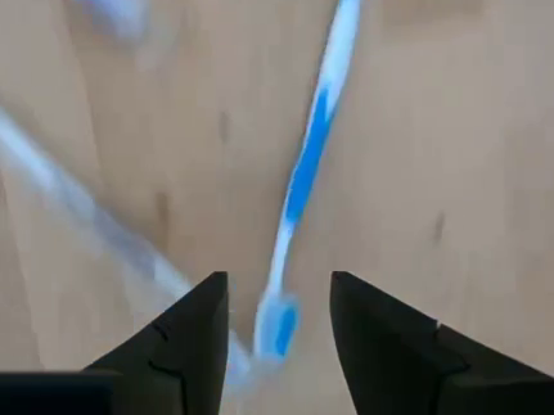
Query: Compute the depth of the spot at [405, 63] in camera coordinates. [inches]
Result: 7.8 inches
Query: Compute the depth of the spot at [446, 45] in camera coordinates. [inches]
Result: 7.9 inches
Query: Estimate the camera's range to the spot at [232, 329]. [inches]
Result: 7.8 inches
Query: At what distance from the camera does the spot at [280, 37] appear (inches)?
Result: 7.6 inches
